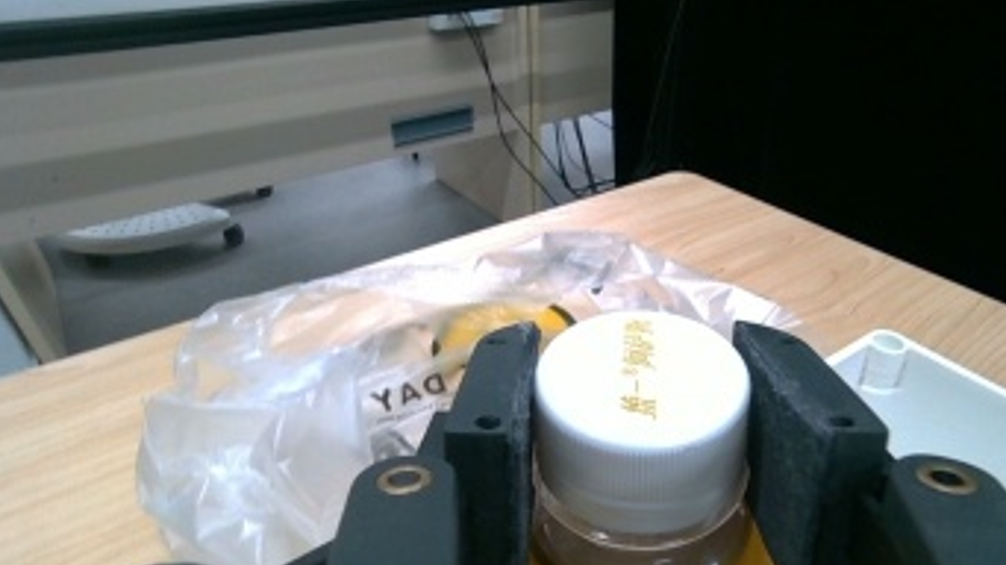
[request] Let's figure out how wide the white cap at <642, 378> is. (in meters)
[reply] 0.028
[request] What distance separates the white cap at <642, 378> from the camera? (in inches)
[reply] 3.6
